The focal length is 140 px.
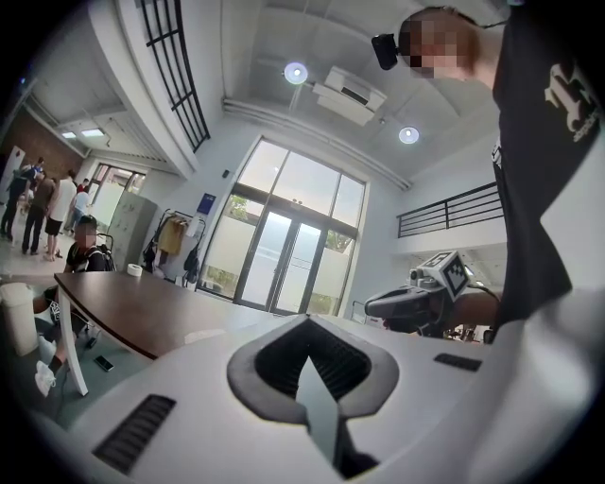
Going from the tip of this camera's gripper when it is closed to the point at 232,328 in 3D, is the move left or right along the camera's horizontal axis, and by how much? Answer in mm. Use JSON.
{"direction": "left", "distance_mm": 410}

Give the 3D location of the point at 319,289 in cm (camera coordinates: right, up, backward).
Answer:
(34.4, -116.0, -352.6)

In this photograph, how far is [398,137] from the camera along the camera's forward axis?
342.9cm

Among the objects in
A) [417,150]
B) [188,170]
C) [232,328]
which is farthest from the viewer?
[417,150]

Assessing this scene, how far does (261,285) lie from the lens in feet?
10.379

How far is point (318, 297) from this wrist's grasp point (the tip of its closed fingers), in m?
3.645

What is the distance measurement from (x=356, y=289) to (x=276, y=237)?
2394 mm

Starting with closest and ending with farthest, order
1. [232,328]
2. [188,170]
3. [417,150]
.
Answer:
[232,328] → [188,170] → [417,150]

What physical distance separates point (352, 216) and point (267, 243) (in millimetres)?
2516

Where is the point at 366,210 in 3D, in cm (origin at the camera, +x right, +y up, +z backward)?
(174.3, 97.1, -386.7)

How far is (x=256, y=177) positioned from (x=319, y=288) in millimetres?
3345

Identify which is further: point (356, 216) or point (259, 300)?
point (356, 216)

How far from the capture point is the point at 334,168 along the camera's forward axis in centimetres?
413.5

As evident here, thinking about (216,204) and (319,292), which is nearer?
(216,204)

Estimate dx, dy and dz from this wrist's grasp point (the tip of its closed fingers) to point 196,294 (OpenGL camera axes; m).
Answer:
(-0.860, -0.340, -0.815)

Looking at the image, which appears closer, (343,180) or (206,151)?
(206,151)

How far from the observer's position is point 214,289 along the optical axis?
9.596 ft

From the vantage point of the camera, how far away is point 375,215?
3.933 m

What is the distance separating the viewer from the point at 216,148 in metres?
2.967

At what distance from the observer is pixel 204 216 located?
8.907 ft

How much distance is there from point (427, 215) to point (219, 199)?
17.571 ft

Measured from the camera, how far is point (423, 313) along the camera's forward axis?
0.637 feet

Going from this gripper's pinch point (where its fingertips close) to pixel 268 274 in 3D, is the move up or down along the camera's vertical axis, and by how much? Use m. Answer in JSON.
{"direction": "down", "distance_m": 0.661}

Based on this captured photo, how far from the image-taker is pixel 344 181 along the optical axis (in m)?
4.207

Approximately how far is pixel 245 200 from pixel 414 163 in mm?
5453

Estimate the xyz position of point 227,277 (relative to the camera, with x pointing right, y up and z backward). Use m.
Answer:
(-1.797, -0.770, -3.017)

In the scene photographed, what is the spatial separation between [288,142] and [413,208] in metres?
4.264
